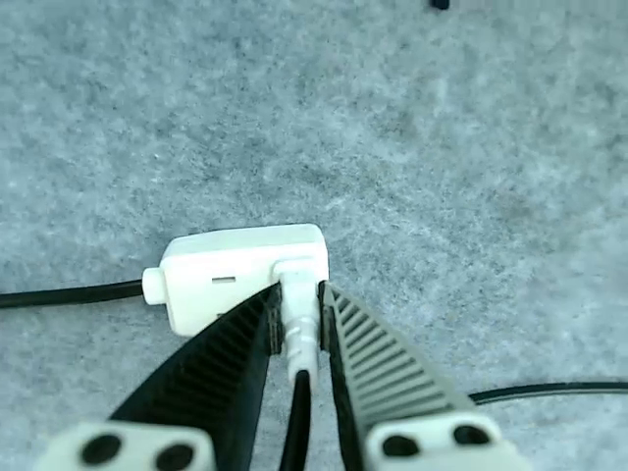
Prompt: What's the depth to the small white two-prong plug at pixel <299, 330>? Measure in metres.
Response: 0.118 metres

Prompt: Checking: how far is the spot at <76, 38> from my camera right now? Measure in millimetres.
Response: 156 millimetres

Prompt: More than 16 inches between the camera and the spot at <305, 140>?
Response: no

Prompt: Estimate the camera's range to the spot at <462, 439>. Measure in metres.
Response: 0.074 metres

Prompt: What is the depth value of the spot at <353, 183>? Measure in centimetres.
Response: 17.8 centimetres

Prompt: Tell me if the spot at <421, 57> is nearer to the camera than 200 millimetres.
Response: yes

